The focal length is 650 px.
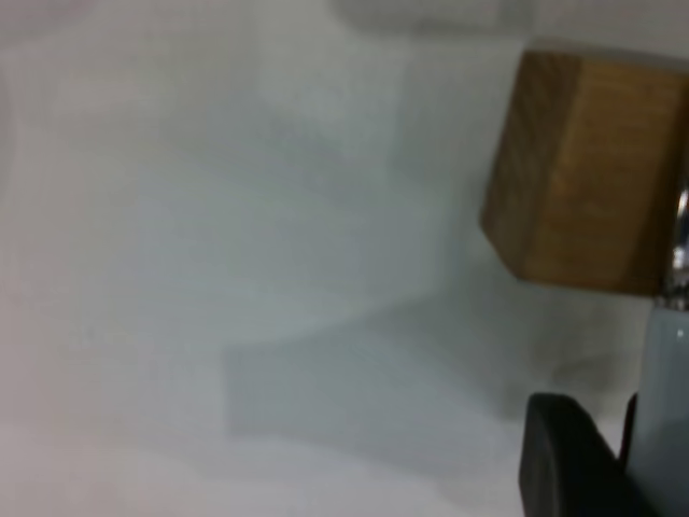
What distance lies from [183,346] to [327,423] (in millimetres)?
38

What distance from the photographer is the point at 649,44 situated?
115 millimetres

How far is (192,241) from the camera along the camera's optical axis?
0.134 meters

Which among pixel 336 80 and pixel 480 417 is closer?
pixel 336 80

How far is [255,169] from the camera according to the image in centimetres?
13.1

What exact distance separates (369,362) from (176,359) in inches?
1.68

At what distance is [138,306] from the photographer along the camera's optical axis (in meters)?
0.139

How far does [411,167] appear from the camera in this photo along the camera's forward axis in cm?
13.1

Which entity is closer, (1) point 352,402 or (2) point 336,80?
(2) point 336,80

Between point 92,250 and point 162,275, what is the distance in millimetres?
15

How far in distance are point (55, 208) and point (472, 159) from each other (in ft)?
0.277

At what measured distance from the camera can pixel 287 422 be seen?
0.152 metres

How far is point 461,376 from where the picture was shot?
0.148 m

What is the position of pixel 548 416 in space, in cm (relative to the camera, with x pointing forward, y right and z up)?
(11.3, 3.6, -2.6)

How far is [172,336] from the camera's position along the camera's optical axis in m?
0.142

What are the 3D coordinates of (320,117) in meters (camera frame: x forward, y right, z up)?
(0.127, -0.004, 0.028)

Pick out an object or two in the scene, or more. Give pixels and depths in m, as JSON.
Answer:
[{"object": "pale handle", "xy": [664, 409], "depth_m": 0.095}]

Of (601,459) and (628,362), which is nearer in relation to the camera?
(601,459)
